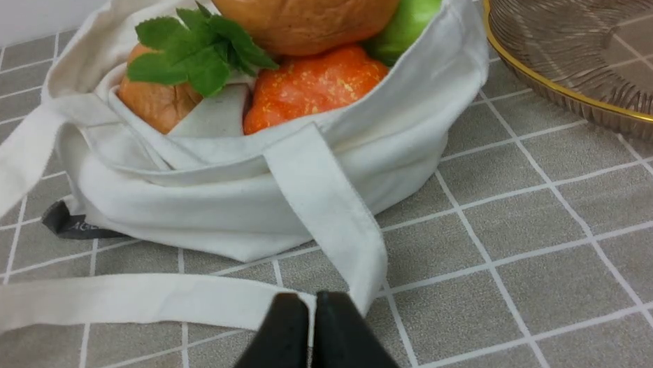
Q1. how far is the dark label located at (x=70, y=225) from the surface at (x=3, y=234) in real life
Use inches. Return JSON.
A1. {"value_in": 1.8}

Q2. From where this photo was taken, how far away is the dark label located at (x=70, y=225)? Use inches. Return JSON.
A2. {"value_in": 13.3}

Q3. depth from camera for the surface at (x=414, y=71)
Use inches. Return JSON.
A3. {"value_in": 10.9}

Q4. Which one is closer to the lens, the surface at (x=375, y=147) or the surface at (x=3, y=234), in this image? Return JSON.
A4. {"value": "surface at (x=375, y=147)"}

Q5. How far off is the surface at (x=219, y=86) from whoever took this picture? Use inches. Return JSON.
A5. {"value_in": 11.1}

